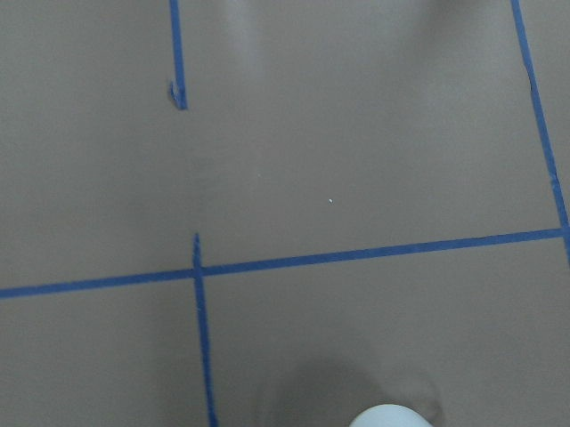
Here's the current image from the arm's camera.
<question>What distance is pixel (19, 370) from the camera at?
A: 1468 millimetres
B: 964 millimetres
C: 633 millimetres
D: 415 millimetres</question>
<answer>D</answer>
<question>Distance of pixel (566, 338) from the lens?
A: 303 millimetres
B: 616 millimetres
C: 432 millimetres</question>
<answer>C</answer>
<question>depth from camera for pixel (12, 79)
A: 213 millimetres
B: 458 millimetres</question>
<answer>B</answer>
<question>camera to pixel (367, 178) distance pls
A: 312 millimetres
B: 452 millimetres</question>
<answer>B</answer>
